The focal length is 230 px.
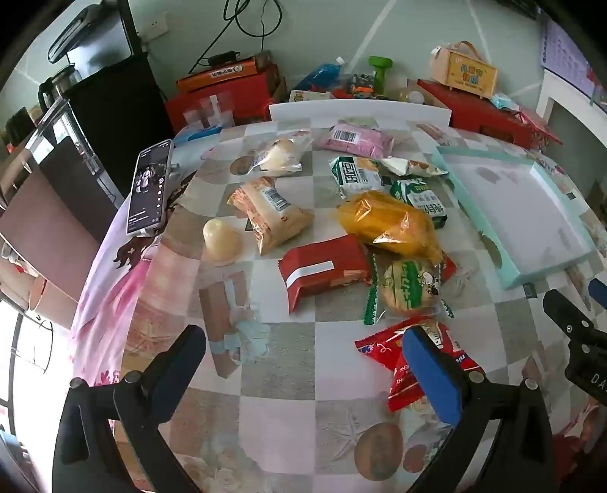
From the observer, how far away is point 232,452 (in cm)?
13.7

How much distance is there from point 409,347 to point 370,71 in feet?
2.634

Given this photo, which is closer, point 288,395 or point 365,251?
point 288,395

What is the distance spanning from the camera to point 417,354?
0.288 ft

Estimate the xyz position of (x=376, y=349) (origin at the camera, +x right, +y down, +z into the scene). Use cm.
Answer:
(5.6, 6.7, 16.1)

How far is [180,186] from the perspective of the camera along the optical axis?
0.332 m

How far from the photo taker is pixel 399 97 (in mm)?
487

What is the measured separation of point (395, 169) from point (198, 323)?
281mm

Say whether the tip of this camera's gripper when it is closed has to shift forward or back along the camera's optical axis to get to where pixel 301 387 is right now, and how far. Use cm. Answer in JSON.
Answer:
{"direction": "forward", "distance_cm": 3.6}

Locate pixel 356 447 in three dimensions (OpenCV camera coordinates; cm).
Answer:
(4.2, 14.3, 13.3)

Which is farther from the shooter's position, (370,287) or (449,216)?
(449,216)

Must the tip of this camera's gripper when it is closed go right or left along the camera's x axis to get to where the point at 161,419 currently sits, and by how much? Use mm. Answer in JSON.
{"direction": "left", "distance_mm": 49}

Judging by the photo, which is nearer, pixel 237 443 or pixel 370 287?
pixel 237 443

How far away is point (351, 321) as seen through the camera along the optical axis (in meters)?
0.193

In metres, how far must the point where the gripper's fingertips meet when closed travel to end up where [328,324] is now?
0.069

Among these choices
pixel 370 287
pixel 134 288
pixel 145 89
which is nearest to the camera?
pixel 370 287

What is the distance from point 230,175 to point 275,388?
296 millimetres

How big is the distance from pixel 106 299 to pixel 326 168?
35.7cm

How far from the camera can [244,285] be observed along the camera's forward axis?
22.3 cm

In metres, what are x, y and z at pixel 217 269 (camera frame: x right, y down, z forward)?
(-0.090, 0.008, 0.236)

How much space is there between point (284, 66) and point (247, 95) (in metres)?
0.226

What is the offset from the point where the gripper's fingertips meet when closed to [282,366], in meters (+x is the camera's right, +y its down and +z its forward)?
(-0.017, 0.052, 0.047)

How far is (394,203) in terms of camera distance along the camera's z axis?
193 mm

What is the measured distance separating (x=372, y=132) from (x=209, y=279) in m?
0.299

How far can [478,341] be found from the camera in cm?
16.2

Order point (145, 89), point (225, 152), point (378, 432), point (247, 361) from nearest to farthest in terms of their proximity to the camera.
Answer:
point (378, 432)
point (247, 361)
point (225, 152)
point (145, 89)

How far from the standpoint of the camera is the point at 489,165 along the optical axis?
0.294 meters
